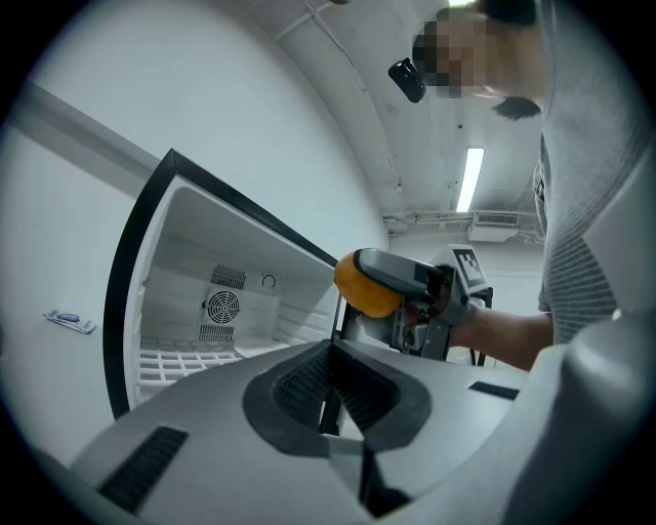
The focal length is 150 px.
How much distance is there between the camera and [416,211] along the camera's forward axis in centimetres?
264.7

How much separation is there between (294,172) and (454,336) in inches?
47.13

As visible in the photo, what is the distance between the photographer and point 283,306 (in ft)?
1.510

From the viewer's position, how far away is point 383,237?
9.912ft

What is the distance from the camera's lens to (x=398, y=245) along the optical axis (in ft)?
10.892

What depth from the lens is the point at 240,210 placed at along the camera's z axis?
0.561 ft

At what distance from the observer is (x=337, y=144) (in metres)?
1.480

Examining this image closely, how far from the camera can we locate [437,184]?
1986 millimetres

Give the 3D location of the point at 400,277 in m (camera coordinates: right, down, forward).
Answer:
(0.067, 0.014, 0.135)

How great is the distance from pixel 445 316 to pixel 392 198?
2.726 m

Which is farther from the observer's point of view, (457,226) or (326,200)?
(457,226)

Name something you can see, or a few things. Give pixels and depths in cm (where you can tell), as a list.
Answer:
- wire shelf (185,361)
- bun (364,285): 15.8 cm

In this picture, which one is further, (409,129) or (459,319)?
(409,129)

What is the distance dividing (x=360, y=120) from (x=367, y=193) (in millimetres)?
1029

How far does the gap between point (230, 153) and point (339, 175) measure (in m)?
1.147

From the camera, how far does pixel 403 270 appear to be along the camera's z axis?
0.138 metres

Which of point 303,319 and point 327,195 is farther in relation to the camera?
point 327,195

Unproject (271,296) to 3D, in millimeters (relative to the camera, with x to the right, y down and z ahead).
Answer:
(-178, 109, 461)
